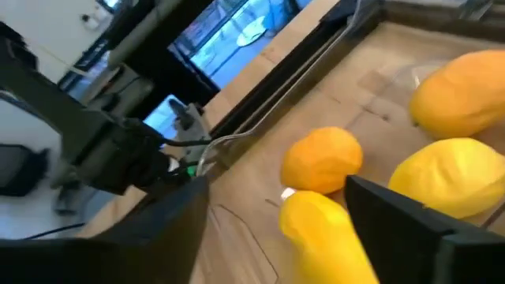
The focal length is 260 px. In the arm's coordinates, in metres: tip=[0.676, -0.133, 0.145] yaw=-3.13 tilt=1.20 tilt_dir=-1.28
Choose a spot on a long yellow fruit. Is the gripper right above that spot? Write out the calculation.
Long yellow fruit: at (323, 236)
Spot straight below the gripper: (356, 250)
Error right in the image: about -0.019 m
Error up in the image: about 0.012 m
Image right, in the arm's axes = (cos(yaw), sin(yaw)) = (cos(-3.13), sin(-3.13)) = (-1.000, -0.012)
Image up, in the arm's axes = (-sin(yaw), cos(yaw)) = (0.012, -1.000)
Move = error right * image right + error up * image up = -0.019 * (-1.000, -0.012) + 0.012 * (0.012, -1.000) = (0.019, -0.012) m
New position = tip + move = (0.676, -0.133) + (0.019, -0.012) = (0.695, -0.145) m
Length of the move = sqrt(0.019^2 + (-0.012)^2) = 0.022 m
Lined up (within 0.02 m)? 0.022 >= 0.02, so no
